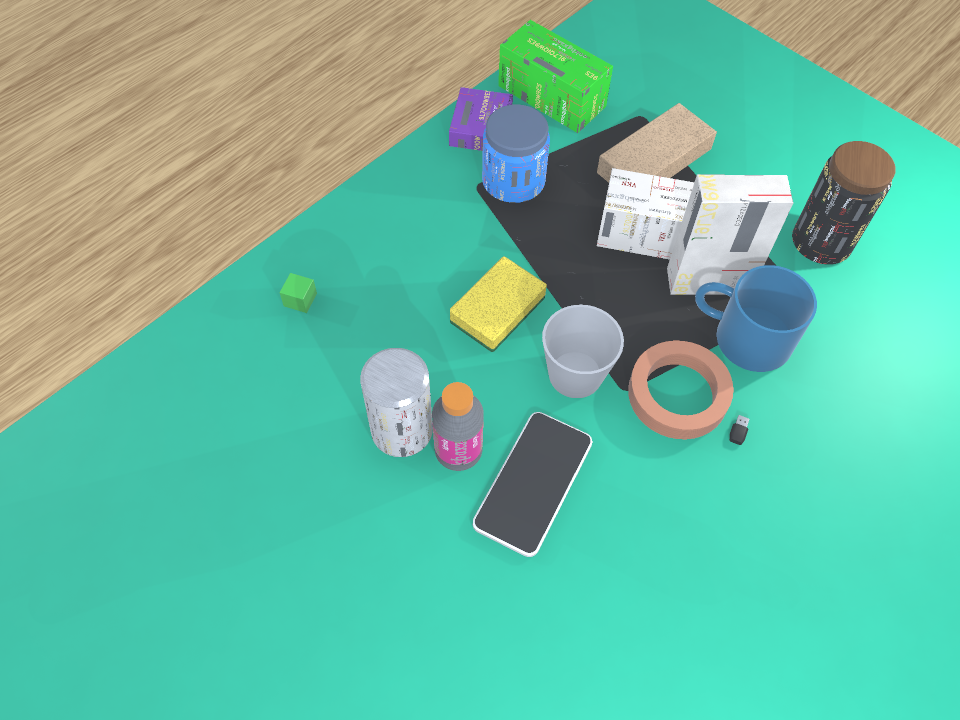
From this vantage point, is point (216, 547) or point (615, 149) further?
point (615, 149)

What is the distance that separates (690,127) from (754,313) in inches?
10.60

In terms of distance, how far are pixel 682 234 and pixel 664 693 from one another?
48.1 cm

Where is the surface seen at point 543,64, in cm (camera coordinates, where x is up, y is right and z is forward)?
(37.6, 8.1, 117.1)

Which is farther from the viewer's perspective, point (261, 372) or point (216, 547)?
point (261, 372)

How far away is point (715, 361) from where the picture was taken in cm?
100.7

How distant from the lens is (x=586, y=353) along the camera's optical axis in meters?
1.032

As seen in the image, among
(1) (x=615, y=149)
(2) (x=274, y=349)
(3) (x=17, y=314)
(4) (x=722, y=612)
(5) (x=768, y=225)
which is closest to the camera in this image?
(4) (x=722, y=612)

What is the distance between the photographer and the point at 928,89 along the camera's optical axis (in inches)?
95.00

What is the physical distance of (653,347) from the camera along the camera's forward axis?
1.015m

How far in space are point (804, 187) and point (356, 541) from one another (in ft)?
2.336

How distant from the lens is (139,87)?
93.77 inches

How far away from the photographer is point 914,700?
0.855m

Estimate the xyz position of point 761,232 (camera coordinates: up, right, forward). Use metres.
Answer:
(0.136, 0.300, 0.979)

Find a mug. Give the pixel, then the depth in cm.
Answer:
(767, 307), 106.0 cm

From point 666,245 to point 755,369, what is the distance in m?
0.180

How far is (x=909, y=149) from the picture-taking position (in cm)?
120.1

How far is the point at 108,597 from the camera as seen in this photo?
89.4 centimetres
